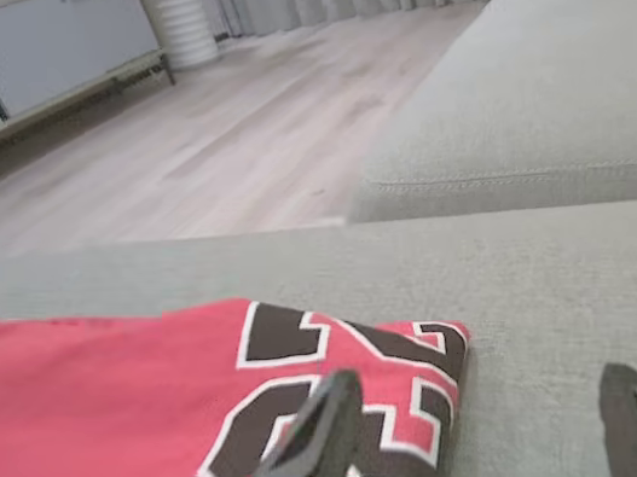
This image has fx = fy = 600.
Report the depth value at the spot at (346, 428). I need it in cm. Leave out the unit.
9.4
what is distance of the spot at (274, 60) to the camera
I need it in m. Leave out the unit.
3.121
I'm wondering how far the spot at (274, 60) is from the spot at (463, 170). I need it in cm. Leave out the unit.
274.2
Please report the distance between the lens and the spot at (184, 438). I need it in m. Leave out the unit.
0.181
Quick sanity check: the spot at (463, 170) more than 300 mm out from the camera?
Yes.
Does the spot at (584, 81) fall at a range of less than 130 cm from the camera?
Yes.
